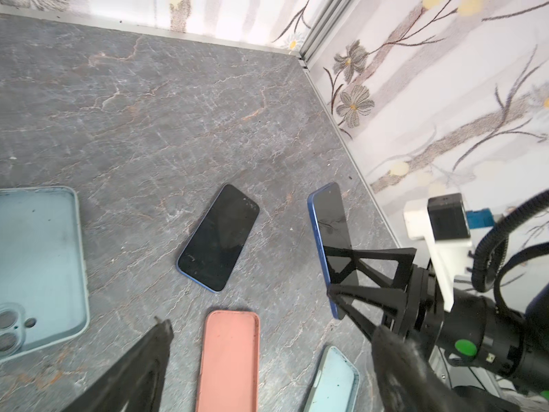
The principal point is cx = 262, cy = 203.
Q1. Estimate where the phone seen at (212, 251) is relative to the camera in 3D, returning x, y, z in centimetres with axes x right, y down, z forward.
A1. (-8.1, 6.2, 31.7)

